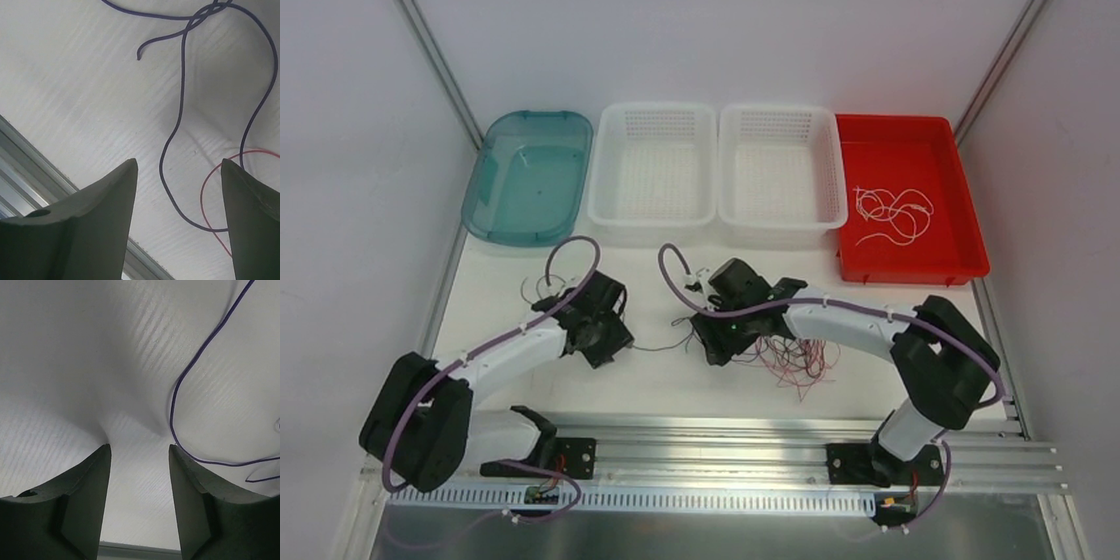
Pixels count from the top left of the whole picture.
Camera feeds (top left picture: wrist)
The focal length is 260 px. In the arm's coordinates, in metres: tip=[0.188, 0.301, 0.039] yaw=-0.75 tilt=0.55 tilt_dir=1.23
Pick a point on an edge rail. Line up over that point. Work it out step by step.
Edge rail: at (4, 156)
Where the gripper would land: (188, 149)
Offset right in the image ~ -0.167 m
Offset up in the image ~ -0.027 m
Image right, in the arm's axes = (cos(yaw), sin(yaw)) = (cos(-0.75), sin(-0.75)) = (0.732, -0.682)
Image up, in the arm's axes = (-sin(yaw), cos(yaw)) = (0.682, 0.732)
Move = offset right * image right + offset up * image up = -0.167 * (0.732, -0.682) + (-0.027) * (0.682, 0.732) = (-0.141, 0.094) m
Goal = tip + move = (0.188, 0.301) + (-0.141, 0.094) = (0.047, 0.395) m
Distance to move = sqrt((-0.141)**2 + 0.094**2) = 0.169 m
Already lined up (within 0.02 m)? 0.169 >= 0.02, so no
